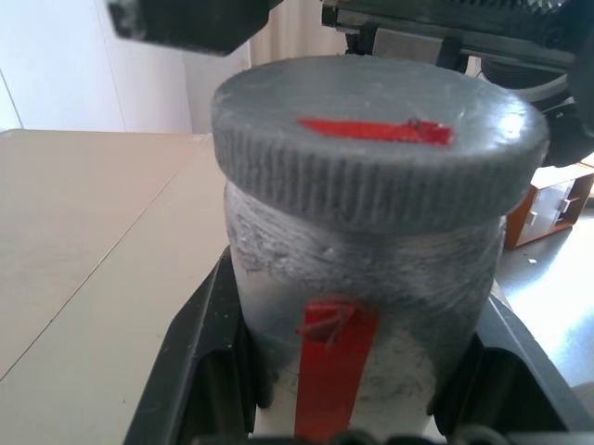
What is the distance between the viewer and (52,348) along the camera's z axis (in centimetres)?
25.8

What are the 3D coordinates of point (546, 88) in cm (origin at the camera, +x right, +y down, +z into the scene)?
(11.8, -6.4, 17.1)

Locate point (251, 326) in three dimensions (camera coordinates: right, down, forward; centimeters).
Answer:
(-0.8, 1.8, 6.2)

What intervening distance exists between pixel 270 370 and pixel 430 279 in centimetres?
3.1

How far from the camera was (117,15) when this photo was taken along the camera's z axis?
82 millimetres

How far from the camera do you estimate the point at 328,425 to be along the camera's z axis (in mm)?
65

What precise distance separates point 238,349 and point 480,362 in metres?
0.04

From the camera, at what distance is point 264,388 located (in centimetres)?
6.6

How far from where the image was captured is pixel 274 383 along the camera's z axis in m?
0.06

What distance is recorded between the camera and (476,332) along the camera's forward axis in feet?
0.20

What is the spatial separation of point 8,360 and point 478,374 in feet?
1.01

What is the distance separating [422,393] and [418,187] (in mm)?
37

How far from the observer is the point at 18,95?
76.1 centimetres

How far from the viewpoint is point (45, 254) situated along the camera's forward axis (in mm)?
357

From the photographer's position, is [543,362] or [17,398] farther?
[17,398]

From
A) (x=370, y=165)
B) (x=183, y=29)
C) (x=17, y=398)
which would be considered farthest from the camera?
(x=17, y=398)

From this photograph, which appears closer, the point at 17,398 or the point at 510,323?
the point at 510,323

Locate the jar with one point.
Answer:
[361,306]
